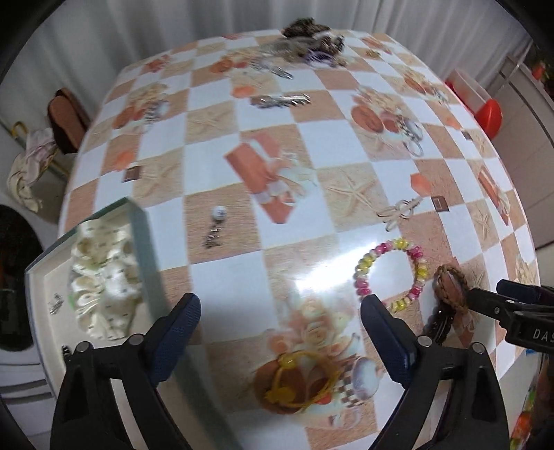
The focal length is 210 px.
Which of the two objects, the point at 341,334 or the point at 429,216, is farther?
the point at 429,216

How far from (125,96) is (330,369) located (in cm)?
48.8

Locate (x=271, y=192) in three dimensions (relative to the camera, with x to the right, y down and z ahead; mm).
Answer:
(-7, -39, 187)

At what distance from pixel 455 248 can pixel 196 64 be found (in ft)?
1.56

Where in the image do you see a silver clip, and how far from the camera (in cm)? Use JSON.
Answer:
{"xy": [280, 100], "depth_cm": 22.7}

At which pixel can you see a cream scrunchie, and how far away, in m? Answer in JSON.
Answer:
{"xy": [104, 284], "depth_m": 0.114}

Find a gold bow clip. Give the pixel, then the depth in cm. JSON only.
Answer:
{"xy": [398, 211], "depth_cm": 18.4}

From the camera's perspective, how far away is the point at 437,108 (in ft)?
0.81

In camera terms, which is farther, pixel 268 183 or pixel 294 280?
pixel 268 183

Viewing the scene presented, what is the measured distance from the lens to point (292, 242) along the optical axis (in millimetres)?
174

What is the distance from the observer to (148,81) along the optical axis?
0.837 feet

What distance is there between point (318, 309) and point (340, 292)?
0.02 meters

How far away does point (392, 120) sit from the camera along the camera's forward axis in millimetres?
224

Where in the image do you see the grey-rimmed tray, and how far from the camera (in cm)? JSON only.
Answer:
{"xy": [142, 235], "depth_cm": 15.1}

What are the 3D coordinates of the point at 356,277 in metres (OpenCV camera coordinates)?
(0.063, 0.034, 0.166)

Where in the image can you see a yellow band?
(280, 395)

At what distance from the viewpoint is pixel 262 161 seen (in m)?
0.20

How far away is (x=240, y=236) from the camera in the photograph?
17.5 centimetres

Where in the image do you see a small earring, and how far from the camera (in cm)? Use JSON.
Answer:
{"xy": [216, 222], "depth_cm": 17.8}

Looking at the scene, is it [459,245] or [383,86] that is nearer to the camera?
[459,245]

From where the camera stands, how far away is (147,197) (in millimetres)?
184

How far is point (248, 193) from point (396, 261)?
0.482 ft

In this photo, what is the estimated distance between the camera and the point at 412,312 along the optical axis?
0.513ft
